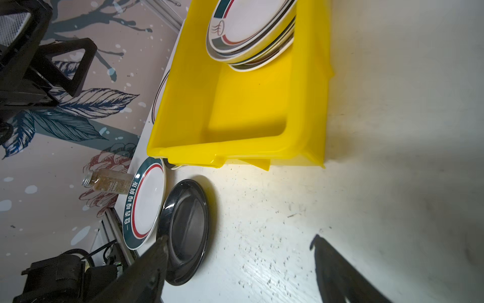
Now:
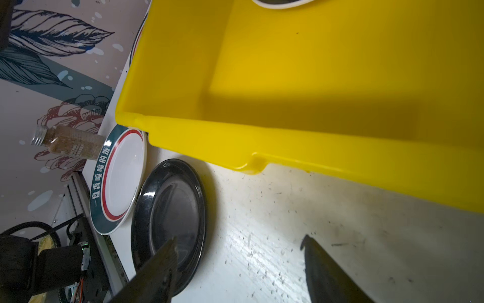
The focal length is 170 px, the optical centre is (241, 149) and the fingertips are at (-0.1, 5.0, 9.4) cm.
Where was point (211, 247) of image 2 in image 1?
[214, 240]
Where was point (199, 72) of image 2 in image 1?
[200, 116]
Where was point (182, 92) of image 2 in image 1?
[189, 131]
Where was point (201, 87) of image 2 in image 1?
[202, 126]
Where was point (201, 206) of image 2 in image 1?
[205, 210]
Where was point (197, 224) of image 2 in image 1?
[203, 225]
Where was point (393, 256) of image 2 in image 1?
[321, 215]
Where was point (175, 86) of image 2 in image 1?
[184, 128]
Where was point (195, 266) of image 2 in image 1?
[200, 257]
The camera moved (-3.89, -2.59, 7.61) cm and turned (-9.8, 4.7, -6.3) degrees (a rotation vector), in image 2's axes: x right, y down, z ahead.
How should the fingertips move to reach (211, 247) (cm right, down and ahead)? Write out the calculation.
In image 1: (214, 240)
Lens distortion: small
Without the rotation = (214, 240) rotated by (9.8, -4.7, 6.3) degrees = (194, 203)
Disparity in y = 203 − 247 = -44 px
Pixels from centre = 203 − 149 = 54 px
Depth = (focal length × move down − pixels from centre × move ahead) / disparity = (170 × (-2.59) − 54 × 7.61) / (-44) = (-440.3 − 410.94) / (-44) = -851.24 / (-44) = 19.3 cm
Right of the camera ≈ -3.4 cm
Down from the camera ≈ 10.4 cm
Offset = (right, down, depth) − fingertips = (-3.4, 10.4, 19.3) − (-0.1, 5.0, 9.4) = (-3.3, 5.4, 9.9) cm
Would the fingertips close on that exact spot? no
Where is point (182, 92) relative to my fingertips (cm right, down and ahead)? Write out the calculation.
In image 1: (189, 131)
Lens distortion: small
Without the rotation = (189, 131) rotated by (9.8, -4.7, 6.3) degrees = (175, 93)
Disparity in x = 175 − 182 = -7 px, too small to triangulate
Estimated depth ≈ 20.2 cm
Right of the camera ≈ -7.0 cm
Down from the camera ≈ -6.3 cm
Offset = (right, down, depth) − fingertips = (-7.0, -6.3, 20.2) − (-0.1, 5.0, 9.4) = (-6.9, -11.3, 10.8) cm
Would the fingertips close on that exact spot? no
